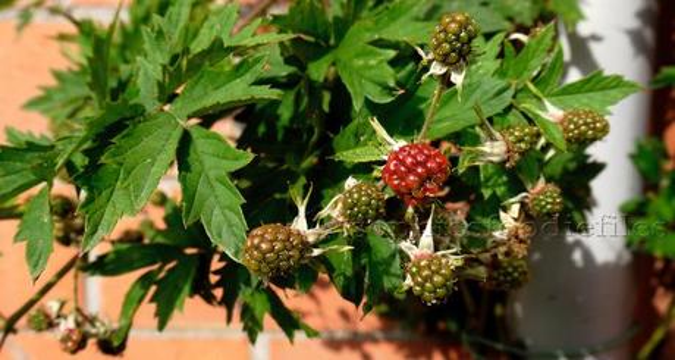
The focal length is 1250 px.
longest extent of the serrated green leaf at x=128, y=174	0.05 m
